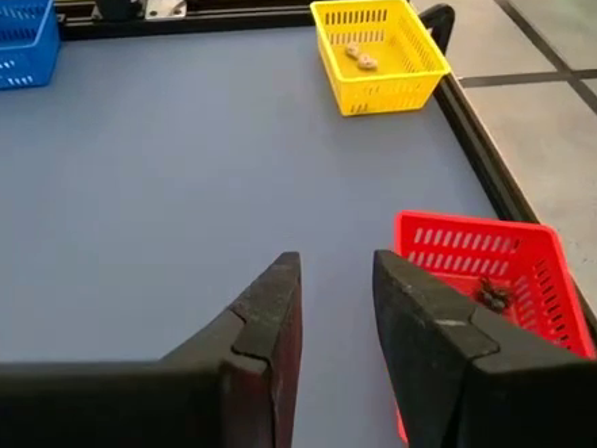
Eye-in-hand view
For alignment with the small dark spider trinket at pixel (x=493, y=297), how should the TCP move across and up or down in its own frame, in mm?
right by 138mm; down by 124mm
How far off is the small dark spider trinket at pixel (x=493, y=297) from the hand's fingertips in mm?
around 263mm
